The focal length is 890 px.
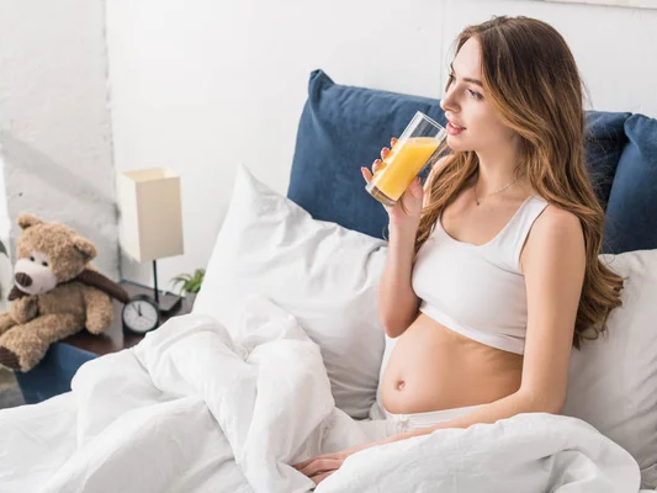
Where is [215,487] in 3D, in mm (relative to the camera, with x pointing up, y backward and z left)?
(-379, -1400, 178)

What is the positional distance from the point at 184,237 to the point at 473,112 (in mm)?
1568

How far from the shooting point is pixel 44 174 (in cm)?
283

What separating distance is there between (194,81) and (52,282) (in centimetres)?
76

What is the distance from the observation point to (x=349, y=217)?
201 centimetres

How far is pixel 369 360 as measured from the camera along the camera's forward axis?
1.81 m

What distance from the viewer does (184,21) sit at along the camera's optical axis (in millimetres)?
2614

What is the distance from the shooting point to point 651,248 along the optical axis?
61.8 inches

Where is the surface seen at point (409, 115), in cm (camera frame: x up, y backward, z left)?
(28, -191, -17)

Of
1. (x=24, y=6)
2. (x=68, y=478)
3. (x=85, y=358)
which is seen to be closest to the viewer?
(x=68, y=478)

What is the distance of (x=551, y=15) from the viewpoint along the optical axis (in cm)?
182

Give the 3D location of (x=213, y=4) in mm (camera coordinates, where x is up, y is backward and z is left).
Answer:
(685, -2515, 324)

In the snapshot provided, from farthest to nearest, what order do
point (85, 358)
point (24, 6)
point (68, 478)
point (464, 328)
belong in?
point (24, 6), point (85, 358), point (464, 328), point (68, 478)

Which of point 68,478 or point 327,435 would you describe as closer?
point 68,478

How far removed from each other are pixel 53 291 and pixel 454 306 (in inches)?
47.1

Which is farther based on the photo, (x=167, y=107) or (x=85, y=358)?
(x=167, y=107)

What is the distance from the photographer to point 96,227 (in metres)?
3.03

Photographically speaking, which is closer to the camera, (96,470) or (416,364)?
(96,470)

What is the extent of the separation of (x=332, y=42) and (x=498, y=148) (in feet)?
2.81

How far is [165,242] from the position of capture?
2.43m

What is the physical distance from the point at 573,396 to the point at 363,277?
0.50 meters

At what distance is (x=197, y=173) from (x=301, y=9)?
2.22 feet

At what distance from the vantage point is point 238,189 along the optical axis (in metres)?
2.06
